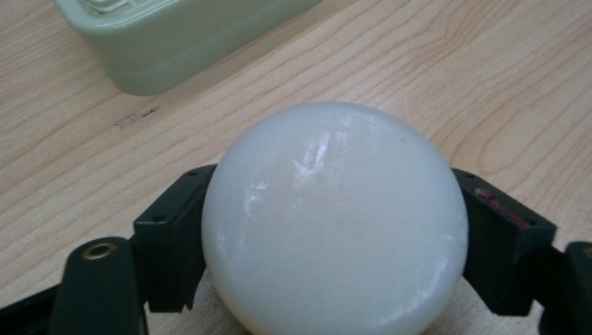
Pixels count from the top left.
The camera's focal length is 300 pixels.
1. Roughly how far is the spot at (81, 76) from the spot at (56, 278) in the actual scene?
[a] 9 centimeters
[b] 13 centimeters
[a] 9 centimeters
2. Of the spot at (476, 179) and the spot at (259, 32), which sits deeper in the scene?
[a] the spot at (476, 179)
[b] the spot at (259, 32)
[b] the spot at (259, 32)
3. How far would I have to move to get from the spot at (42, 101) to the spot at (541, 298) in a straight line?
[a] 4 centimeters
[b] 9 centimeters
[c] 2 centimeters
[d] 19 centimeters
[d] 19 centimeters
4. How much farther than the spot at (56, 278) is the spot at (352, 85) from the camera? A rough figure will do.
3 centimeters
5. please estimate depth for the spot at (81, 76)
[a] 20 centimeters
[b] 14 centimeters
[b] 14 centimeters
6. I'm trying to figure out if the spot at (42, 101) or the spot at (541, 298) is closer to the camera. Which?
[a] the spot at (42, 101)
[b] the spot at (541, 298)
[b] the spot at (541, 298)
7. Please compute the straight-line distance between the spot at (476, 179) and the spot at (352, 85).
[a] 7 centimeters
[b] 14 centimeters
[a] 7 centimeters
